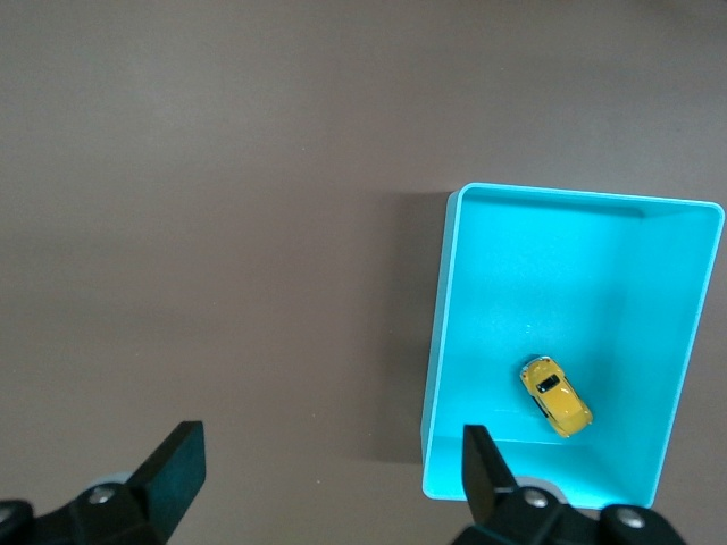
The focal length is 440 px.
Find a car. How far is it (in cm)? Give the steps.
Location: (569, 414)
Edges: (531, 361), (579, 430)
Apparent span = √((579 − 531)² + (430 − 361)²) = 84 px
Real span ≈ 9.5 cm
Distance = focal length × real span / apparent span = 440 × 9.5 / 84 = 49.8 cm
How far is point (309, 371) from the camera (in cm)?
52.1
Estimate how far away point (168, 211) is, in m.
0.48
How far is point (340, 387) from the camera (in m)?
0.53
